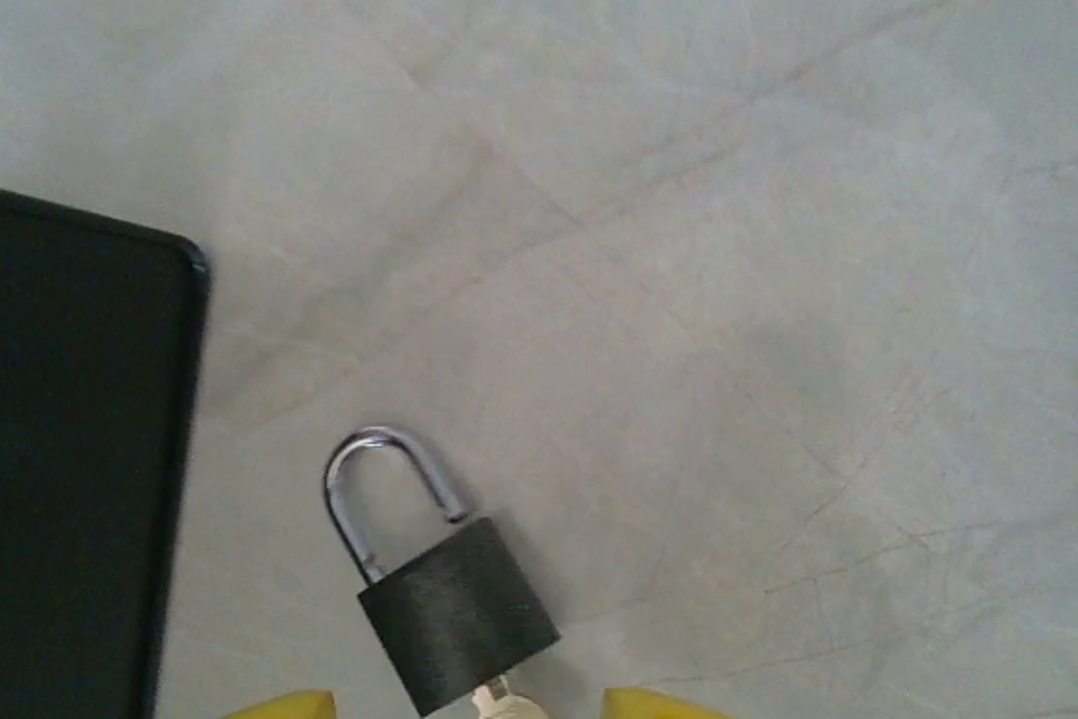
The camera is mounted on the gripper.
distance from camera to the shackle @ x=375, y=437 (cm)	16.4
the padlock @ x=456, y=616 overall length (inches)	2.3
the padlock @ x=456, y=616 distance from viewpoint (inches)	5.9
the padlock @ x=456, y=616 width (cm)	2.9
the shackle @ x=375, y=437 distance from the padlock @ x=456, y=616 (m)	0.042
